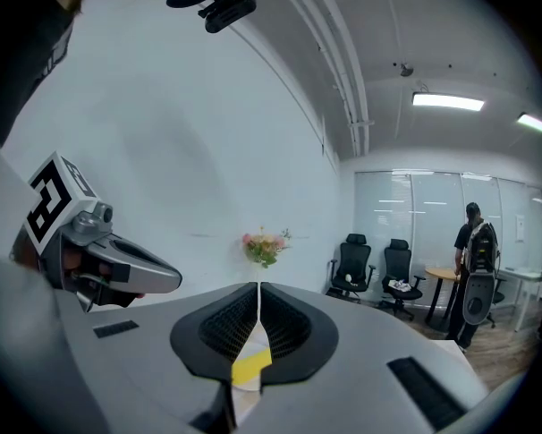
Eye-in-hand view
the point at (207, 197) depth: 0.41 m
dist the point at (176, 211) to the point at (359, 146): 2.89 m
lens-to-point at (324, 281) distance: 1.88 m
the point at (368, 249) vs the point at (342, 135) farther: The point at (342, 135)
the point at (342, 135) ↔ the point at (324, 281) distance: 2.83 m
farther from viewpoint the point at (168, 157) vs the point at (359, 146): The point at (359, 146)
